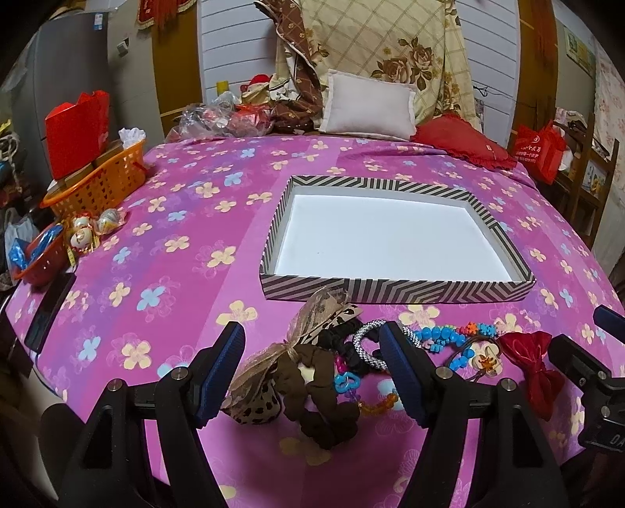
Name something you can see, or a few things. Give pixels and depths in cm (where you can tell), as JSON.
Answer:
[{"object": "red bow", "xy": [535, 367]}, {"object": "leopard ribbon bow", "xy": [313, 312], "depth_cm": 19.4}, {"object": "red cushion", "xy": [460, 144], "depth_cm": 64.1}, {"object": "black-and-white bangle", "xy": [365, 346]}, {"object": "orange basket", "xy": [98, 183]}, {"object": "brown scrunchie", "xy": [324, 394], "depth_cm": 15.4}]

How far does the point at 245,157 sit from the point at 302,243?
0.399m

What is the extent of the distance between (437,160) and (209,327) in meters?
0.706

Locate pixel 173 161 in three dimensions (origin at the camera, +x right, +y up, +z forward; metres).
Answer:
(-0.425, 0.308, 0.595)

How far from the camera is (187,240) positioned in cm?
31.9

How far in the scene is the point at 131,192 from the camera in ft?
1.561

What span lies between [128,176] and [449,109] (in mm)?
1252

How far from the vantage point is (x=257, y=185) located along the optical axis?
1.433 feet

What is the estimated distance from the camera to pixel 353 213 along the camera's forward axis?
352 millimetres

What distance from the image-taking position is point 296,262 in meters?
0.279

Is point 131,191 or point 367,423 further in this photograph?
point 131,191

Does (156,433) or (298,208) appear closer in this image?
(156,433)

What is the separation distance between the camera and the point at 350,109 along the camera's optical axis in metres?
0.844

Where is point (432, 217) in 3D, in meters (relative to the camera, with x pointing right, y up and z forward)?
(0.194, 0.074, 0.352)

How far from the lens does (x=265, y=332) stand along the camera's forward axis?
0.213m

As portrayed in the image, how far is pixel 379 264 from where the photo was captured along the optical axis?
275 mm

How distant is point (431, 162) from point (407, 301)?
52.2 centimetres

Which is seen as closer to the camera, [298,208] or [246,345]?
[246,345]
